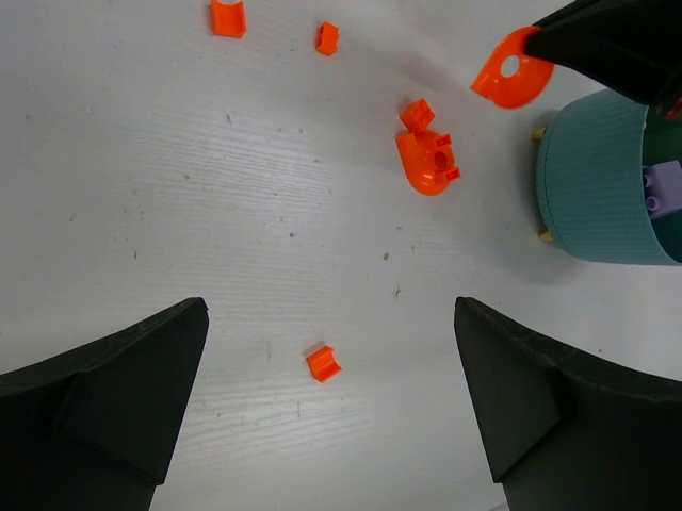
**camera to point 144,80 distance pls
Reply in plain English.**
The depth is 20.7 centimetres.

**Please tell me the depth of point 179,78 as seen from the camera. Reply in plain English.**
Depth: 21.5 centimetres.

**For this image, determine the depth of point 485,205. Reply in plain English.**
It's about 33.5 centimetres away.

